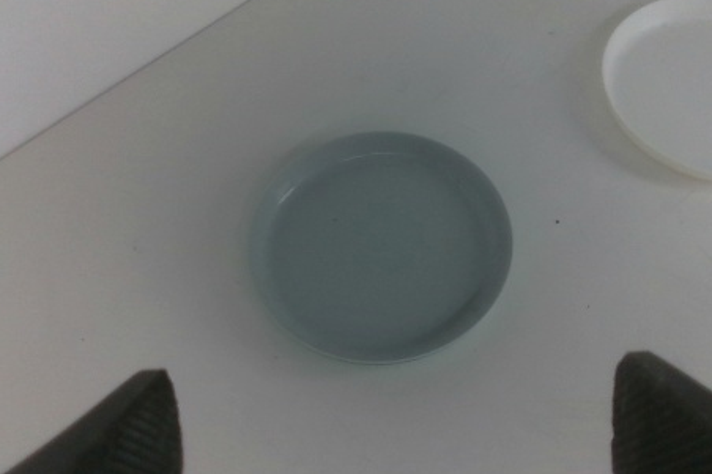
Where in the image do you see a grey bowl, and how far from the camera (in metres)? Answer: <381, 246>, 0.528m
